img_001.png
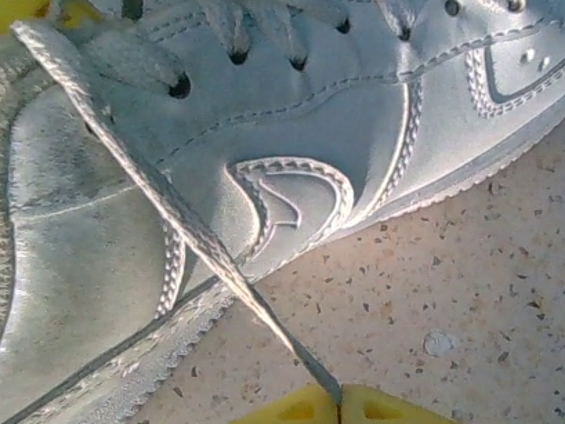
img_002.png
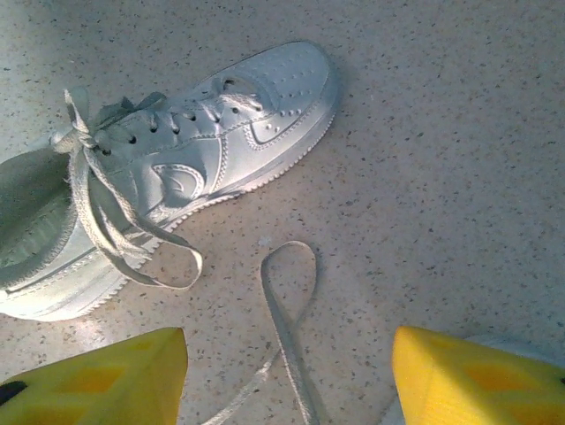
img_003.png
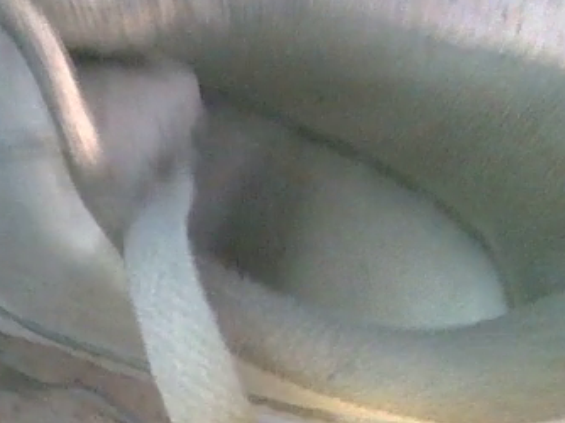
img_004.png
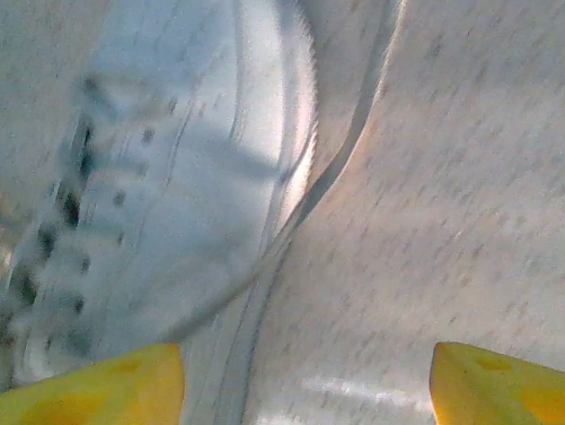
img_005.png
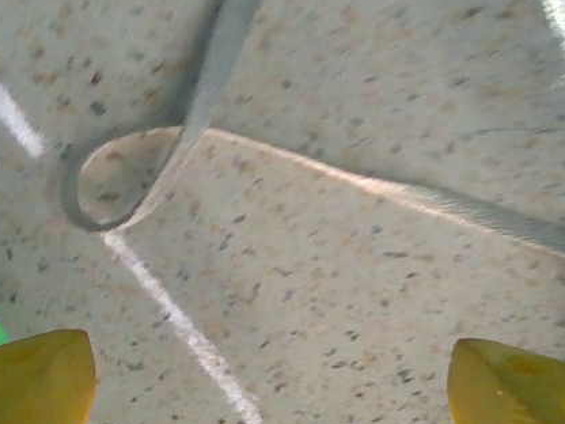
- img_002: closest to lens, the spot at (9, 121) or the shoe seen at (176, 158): the shoe seen at (176, 158)
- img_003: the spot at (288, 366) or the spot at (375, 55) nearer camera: the spot at (288, 366)
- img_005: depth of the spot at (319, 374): 17 cm
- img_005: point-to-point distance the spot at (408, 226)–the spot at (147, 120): 8 cm
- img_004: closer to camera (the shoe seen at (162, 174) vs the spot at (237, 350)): the shoe seen at (162, 174)
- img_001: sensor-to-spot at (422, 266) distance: 17 cm
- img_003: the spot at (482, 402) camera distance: 9 cm
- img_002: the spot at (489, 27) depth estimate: 31 cm
